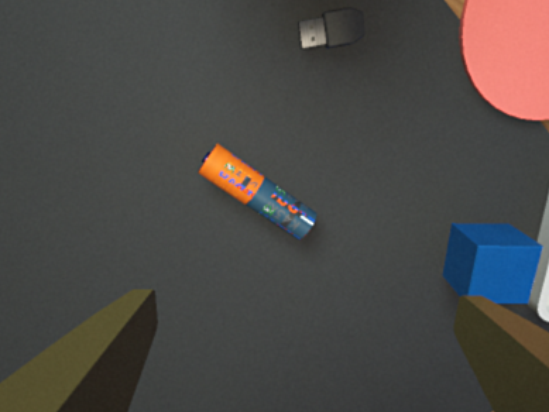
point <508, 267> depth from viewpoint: 21.1 cm
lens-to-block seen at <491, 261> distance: 21.0 cm
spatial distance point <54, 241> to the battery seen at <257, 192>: 12.3 cm
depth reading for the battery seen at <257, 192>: 21.4 cm
